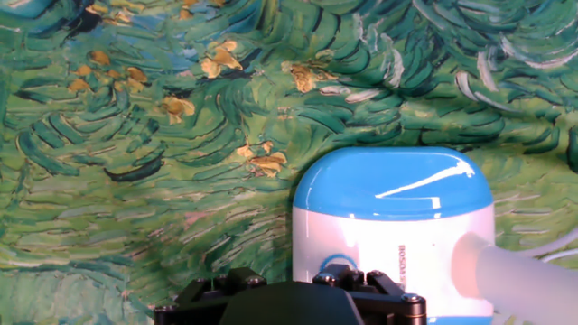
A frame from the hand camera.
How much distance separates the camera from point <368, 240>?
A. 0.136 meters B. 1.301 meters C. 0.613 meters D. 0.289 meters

D.

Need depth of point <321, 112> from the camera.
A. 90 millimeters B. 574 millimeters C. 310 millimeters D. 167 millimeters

C.

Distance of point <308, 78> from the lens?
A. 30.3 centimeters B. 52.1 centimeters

A.

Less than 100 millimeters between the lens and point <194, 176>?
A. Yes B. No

B.

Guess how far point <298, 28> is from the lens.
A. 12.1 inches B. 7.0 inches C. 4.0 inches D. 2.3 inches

A.

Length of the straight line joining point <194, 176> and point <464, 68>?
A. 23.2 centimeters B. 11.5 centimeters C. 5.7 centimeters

A.

